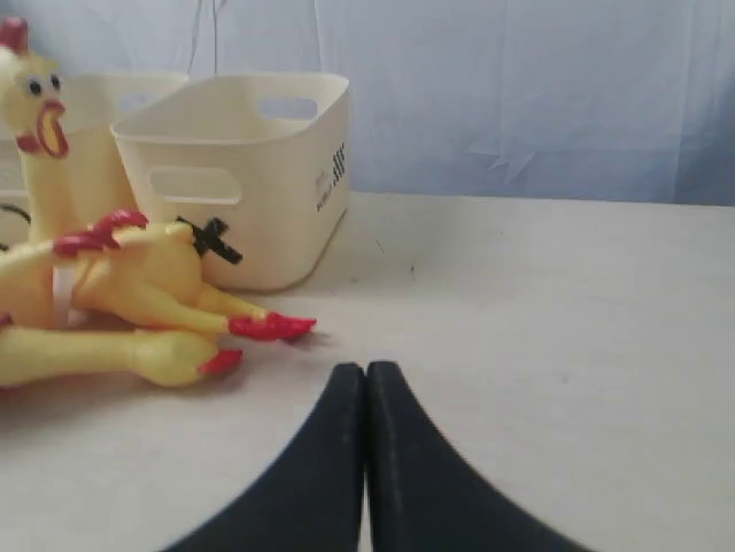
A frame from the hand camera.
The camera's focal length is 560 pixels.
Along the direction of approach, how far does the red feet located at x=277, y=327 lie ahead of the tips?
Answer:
Approximately 29.1 centimeters.
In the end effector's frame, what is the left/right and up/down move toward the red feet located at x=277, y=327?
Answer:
Left 6.5 centimeters, down 13.6 centimeters.
